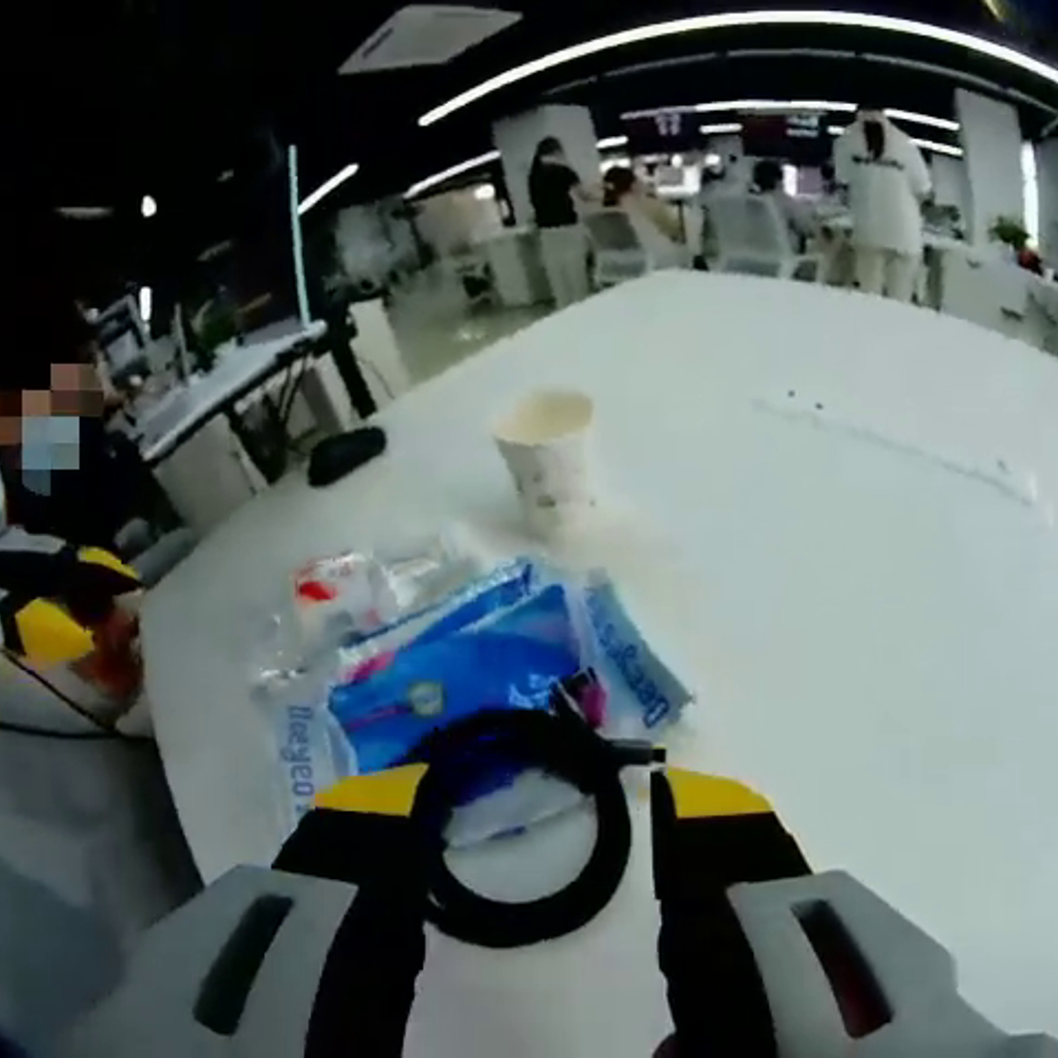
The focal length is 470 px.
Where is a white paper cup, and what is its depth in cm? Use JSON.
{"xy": [545, 457], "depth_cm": 26.1}
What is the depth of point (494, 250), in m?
3.369
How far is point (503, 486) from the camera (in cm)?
37.9
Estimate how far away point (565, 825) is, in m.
0.176
